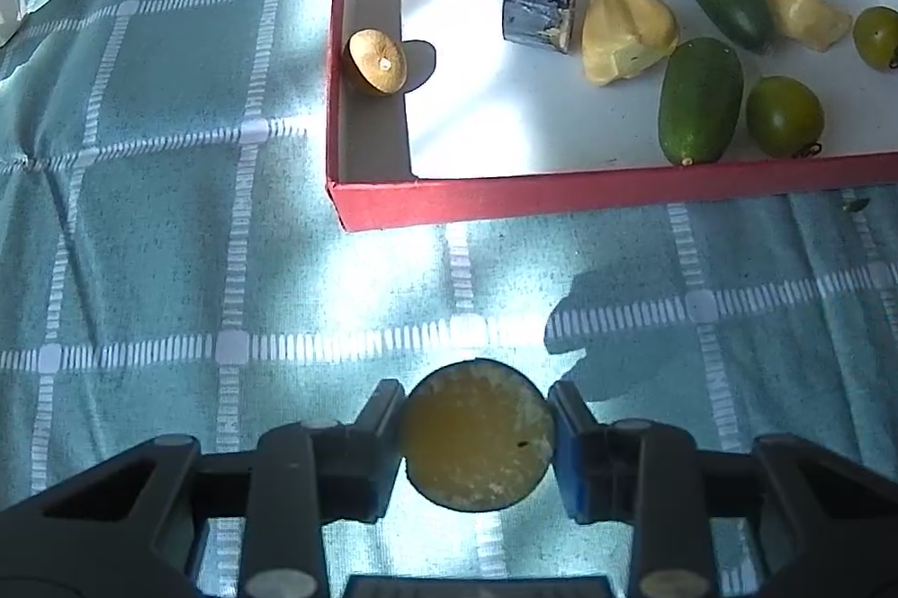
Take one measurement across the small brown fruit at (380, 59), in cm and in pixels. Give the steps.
Physical size ≈ 3.2 cm
Edge pixels: (360, 30), (401, 90)
Size in pixels = √((401 - 360)² + (90 - 30)²) = 73 px
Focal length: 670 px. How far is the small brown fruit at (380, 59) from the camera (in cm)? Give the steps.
Distance = focal length × physical size / size in pixels = 670 × 3.2 / 73 = 29.4 cm
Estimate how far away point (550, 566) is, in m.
0.202
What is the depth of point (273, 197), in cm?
27.3
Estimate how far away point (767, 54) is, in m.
0.308
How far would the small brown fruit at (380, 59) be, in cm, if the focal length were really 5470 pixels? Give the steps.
Distance = focal length × physical size / size in pixels = 5470 × 3.2 / 73 = 239.8 cm
